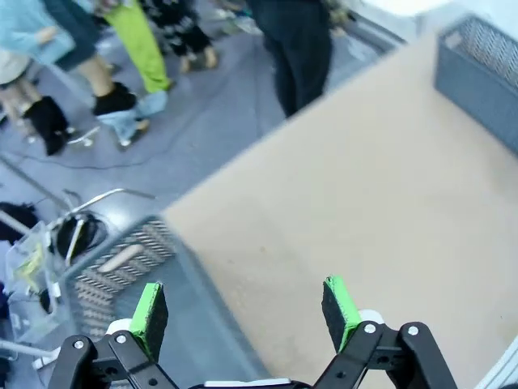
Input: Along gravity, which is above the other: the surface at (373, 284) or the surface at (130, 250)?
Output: the surface at (130, 250)
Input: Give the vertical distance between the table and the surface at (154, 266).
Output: around 2.1 cm
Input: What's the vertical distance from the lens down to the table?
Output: around 45.3 cm
